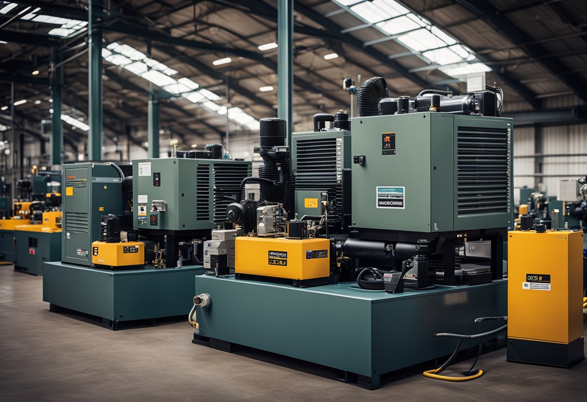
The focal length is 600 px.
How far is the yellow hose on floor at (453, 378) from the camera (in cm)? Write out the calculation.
Opposite edges: (422, 374), (482, 375)
Physical size ≈ 37.4 cm
Apparent size = sqrt((482 - 422)^2 + (375 - 374)^2) = 60 px
Depth = focal length * physical size / apparent size = 600 * 37.4 / 60 = 374.0 cm
